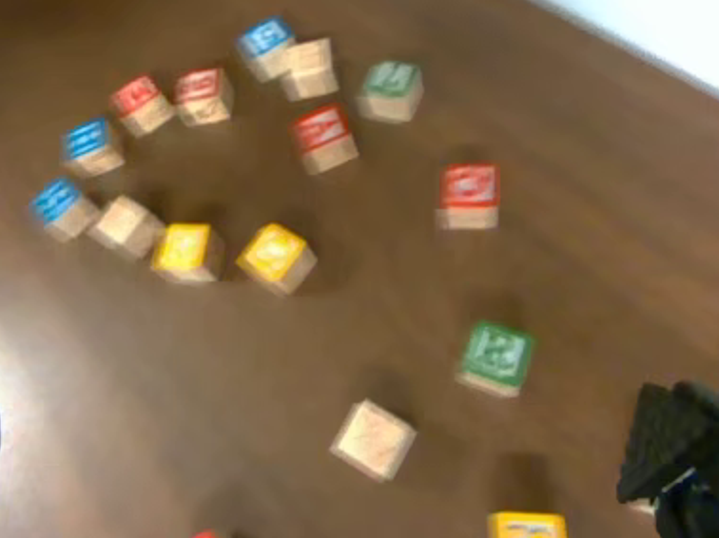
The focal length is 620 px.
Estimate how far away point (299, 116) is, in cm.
48.7
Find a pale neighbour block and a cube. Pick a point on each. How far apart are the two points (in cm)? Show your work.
Pale neighbour block: pixel (145, 111), depth ≈ 50.2 cm
Cube: pixel (322, 130), depth ≈ 43.7 cm
Offset across the image ≈ 14.1 cm
Depth offset = 50.2 - 43.7 = 6.5 cm
Straight-line distance = √(offset across the image² + depth offset²) = √(14.1² + 6.5²) = 15.5 cm
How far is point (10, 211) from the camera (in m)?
0.522
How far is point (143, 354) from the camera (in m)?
0.429
